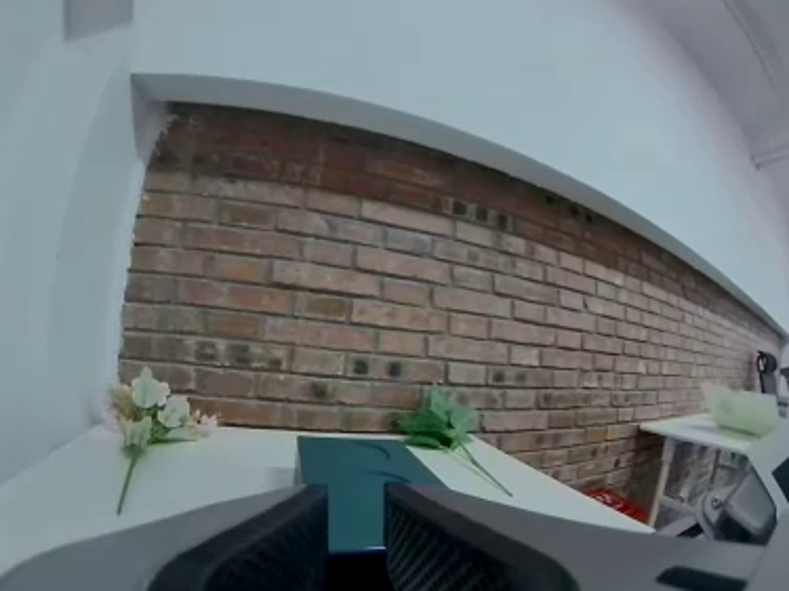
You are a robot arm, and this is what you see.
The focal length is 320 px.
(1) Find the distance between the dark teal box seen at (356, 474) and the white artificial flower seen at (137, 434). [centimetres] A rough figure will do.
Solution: 33
